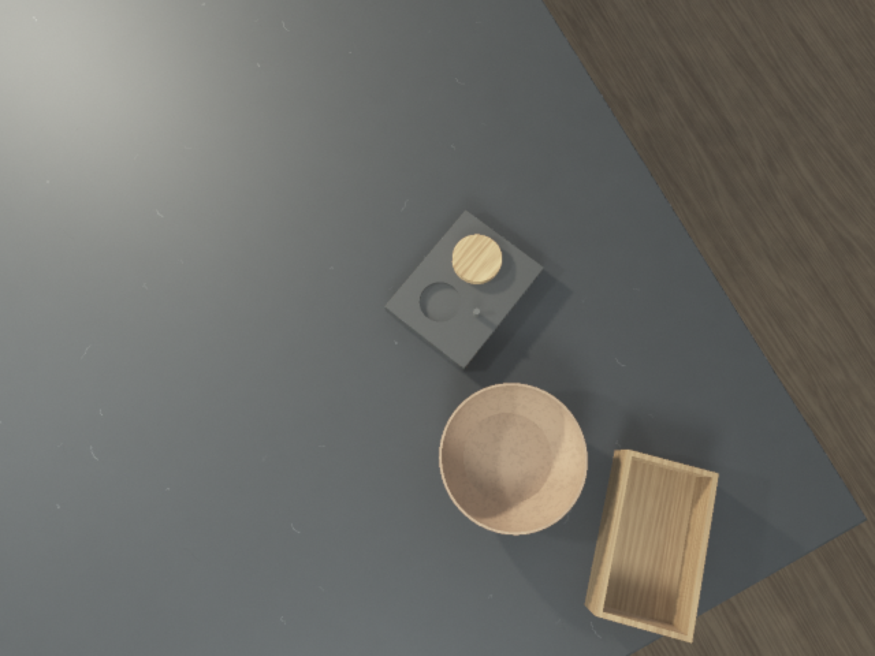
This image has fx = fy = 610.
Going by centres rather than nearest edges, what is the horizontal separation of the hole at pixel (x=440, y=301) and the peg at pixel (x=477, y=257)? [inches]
1.6
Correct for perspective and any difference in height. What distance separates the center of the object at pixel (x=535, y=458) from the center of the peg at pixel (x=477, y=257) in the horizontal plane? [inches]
5.7
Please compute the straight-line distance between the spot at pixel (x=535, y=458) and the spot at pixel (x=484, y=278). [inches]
5.3
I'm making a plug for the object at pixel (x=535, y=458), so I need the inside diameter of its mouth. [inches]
3.7
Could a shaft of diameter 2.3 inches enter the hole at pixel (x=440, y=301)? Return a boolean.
false
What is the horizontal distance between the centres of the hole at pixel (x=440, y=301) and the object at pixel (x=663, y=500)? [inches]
8.6
